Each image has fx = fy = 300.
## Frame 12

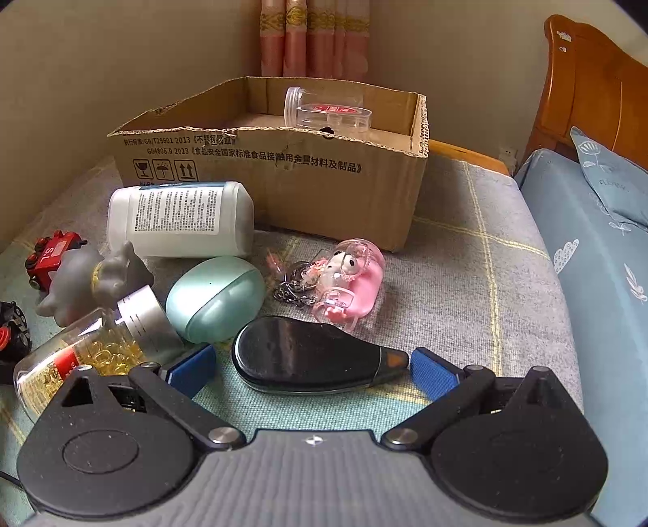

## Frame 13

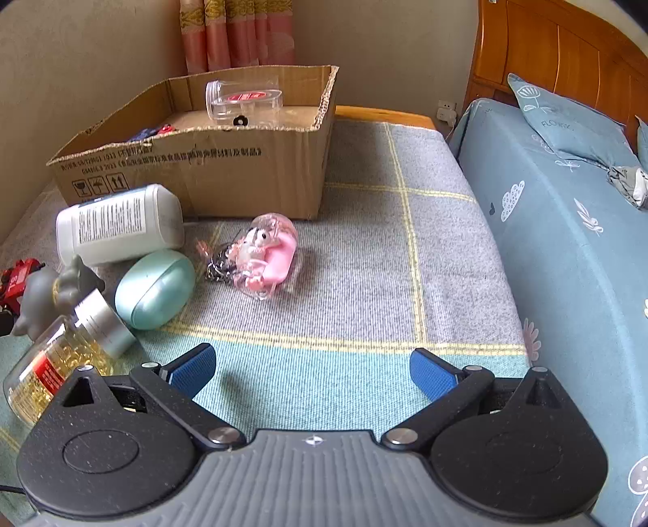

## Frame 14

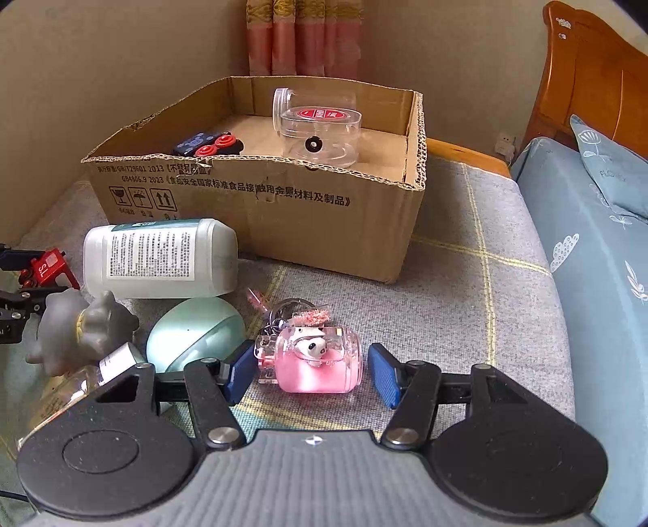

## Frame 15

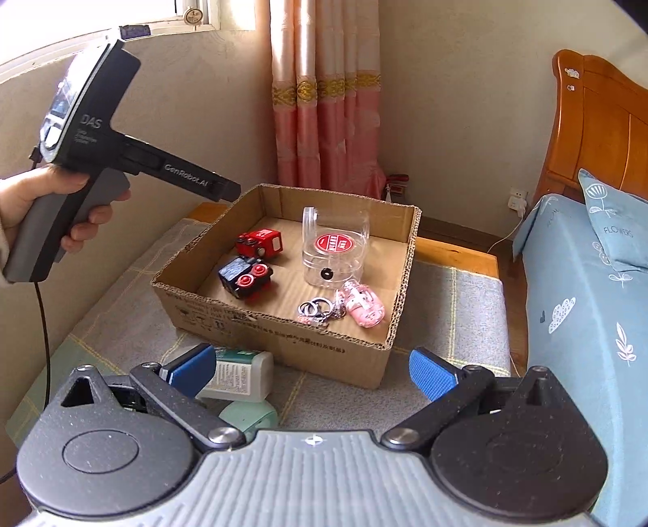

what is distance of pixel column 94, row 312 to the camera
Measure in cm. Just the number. 36.2
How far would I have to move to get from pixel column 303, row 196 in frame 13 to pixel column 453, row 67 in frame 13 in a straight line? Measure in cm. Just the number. 128.2
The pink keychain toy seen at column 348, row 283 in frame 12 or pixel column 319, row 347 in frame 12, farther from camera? pink keychain toy seen at column 348, row 283 in frame 12
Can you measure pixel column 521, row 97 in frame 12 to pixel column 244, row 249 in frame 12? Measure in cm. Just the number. 135.7
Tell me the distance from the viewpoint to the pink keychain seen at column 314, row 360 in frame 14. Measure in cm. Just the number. 11.9
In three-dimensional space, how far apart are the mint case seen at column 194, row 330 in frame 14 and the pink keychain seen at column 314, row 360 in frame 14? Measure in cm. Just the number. 7.0
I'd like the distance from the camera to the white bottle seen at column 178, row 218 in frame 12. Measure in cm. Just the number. 14.8
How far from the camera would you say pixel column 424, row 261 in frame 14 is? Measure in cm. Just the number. 21.2
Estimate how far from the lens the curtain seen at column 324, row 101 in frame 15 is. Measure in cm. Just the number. 66.4
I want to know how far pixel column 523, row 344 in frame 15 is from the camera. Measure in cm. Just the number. 80.1
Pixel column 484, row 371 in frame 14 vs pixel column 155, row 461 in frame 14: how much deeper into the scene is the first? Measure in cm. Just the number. 4.0
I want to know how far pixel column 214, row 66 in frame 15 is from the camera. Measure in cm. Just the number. 47.7
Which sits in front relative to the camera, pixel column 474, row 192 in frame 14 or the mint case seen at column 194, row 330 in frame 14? mint case seen at column 194, row 330 in frame 14
